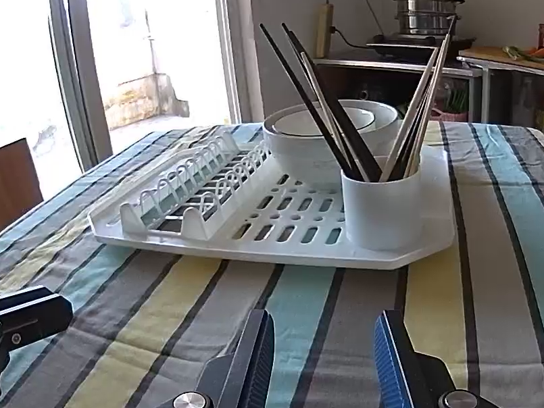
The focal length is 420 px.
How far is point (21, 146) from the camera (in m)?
0.996
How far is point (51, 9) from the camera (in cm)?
98.7
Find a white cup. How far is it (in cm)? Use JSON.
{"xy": [382, 212], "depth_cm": 33.1}
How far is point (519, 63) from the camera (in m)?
1.132
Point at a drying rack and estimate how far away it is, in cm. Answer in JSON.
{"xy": [156, 215], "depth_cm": 43.2}
